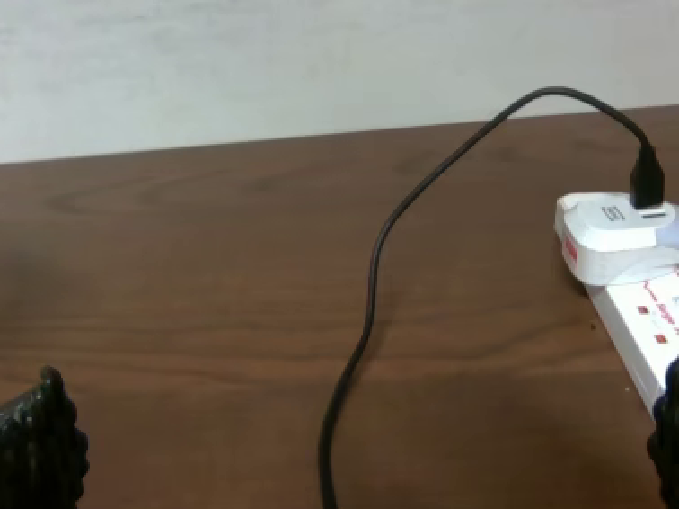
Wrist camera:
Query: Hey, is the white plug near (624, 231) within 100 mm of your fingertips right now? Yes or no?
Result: No.
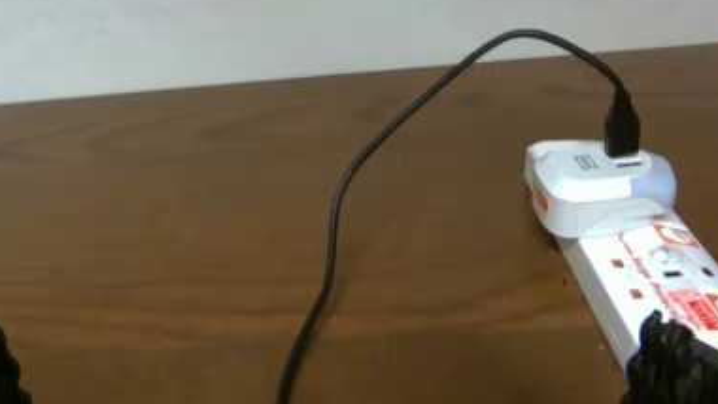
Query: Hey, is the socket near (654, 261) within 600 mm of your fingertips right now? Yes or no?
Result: Yes.
